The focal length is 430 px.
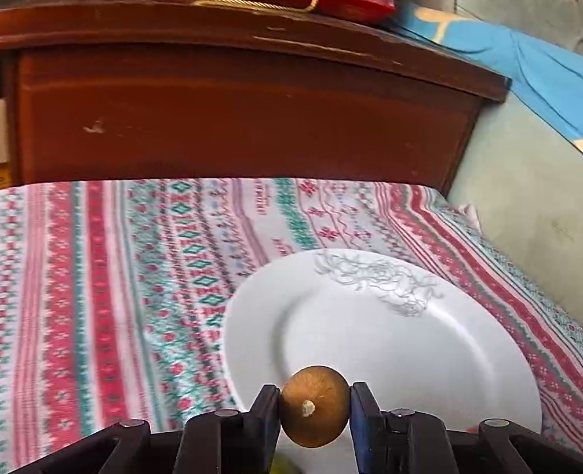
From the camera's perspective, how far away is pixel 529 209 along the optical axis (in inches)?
15.75

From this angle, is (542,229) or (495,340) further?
(542,229)

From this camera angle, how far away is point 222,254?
0.31 meters

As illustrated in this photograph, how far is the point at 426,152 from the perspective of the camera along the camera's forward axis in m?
0.45

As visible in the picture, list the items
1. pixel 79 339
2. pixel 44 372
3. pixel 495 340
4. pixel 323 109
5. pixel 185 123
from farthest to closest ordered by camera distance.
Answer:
1. pixel 323 109
2. pixel 185 123
3. pixel 495 340
4. pixel 79 339
5. pixel 44 372

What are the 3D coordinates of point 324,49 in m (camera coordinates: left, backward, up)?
(-0.024, -0.323, 0.151)

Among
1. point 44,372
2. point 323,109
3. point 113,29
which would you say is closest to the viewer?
point 44,372

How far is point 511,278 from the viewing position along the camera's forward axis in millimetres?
364

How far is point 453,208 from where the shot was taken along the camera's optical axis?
0.47m

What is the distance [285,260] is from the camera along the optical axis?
30.1 cm

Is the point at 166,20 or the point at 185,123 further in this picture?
the point at 185,123

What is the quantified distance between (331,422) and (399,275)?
202 mm

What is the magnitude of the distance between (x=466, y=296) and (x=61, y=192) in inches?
12.75

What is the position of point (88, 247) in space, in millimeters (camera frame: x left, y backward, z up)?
(147, -289, -4)

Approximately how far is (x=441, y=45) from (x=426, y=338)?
0.40 meters

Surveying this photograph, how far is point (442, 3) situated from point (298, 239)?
0.52m

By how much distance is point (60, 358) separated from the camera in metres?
0.21

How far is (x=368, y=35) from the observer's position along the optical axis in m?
0.33

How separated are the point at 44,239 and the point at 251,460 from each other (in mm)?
260

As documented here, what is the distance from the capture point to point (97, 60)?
0.28 meters

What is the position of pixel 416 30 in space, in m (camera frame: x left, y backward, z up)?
(-0.168, -0.539, 0.294)

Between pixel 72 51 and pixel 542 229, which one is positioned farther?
pixel 542 229

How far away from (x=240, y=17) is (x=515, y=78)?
30.6cm
